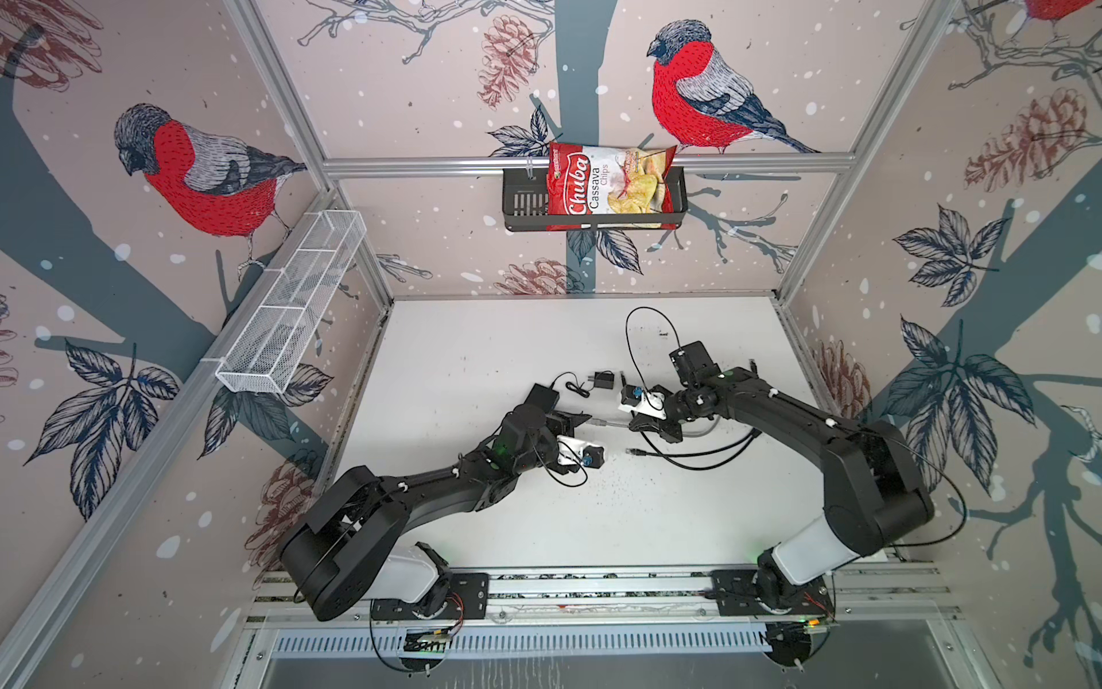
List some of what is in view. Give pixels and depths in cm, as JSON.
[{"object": "white wire mesh shelf", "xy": [262, 355], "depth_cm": 71.6}, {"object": "red cassava chips bag", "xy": [584, 179], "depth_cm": 90.9}]
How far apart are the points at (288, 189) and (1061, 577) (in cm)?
144.8
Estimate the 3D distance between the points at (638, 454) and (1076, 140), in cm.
81.7
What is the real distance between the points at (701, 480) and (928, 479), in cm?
40.6
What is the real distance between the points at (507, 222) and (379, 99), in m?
0.366
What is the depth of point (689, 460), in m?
0.907
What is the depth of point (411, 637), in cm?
71.2
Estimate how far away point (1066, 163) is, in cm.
55.9
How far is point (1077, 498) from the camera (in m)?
0.557
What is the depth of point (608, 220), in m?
0.929
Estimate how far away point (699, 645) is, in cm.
70.1
